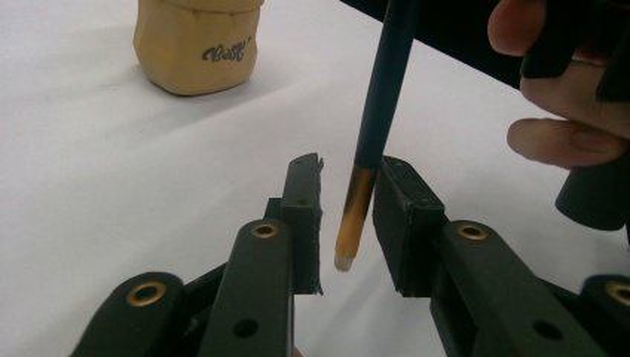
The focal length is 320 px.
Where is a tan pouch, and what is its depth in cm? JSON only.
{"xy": [195, 48], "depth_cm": 20.0}
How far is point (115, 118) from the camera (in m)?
0.193
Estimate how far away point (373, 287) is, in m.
0.160
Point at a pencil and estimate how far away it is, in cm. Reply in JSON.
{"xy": [397, 33], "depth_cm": 7.4}
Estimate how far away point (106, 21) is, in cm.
26.8
